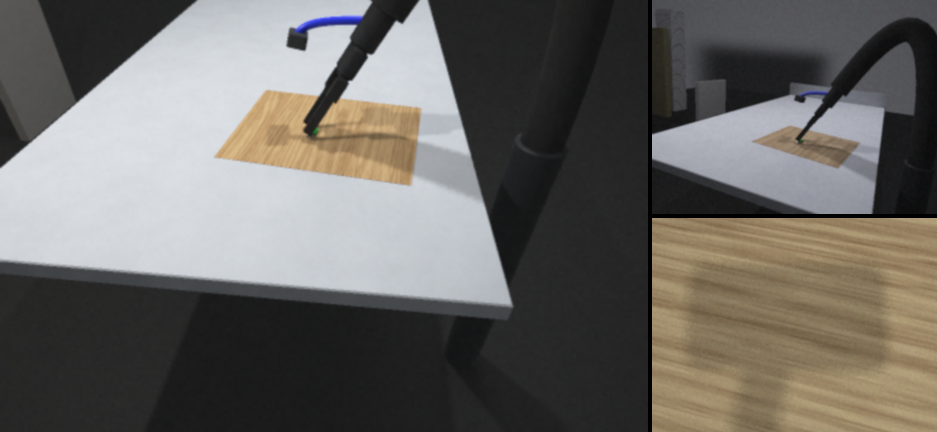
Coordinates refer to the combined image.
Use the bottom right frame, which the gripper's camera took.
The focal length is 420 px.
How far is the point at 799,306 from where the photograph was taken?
0.516 feet

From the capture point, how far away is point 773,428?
150 millimetres

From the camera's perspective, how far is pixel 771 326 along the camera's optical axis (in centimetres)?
15.8

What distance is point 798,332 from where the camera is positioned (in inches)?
6.11

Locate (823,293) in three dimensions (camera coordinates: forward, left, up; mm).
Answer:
(156, -11, 12)

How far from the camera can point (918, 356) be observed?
0.143 m

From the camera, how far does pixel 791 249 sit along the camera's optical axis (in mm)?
163

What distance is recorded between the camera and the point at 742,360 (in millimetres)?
158

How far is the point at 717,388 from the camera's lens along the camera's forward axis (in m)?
0.158

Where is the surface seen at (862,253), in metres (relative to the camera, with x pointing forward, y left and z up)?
(0.156, -0.026, 0.027)

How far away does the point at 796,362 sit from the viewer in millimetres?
153

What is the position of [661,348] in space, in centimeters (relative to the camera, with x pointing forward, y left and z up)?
(16.7, 5.1, -0.9)
